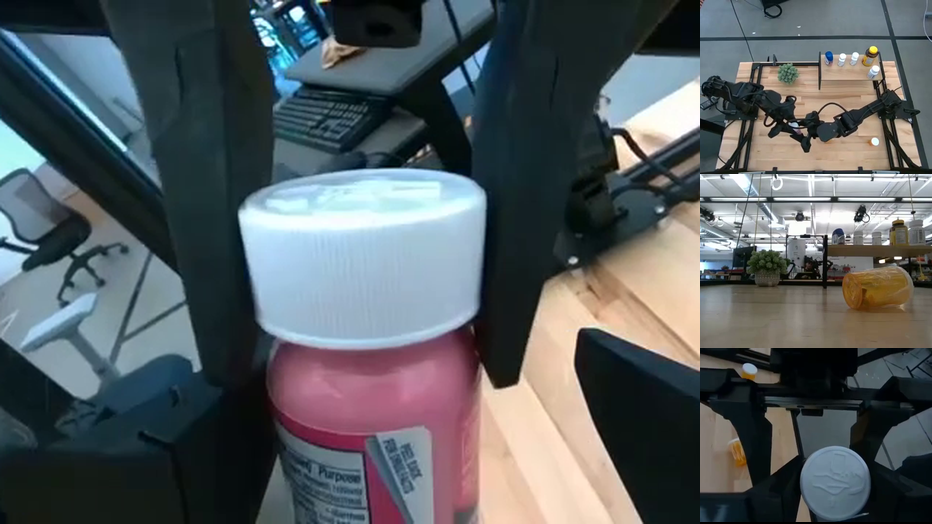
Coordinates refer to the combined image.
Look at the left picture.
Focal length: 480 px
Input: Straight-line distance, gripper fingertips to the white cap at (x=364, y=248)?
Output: 53 millimeters
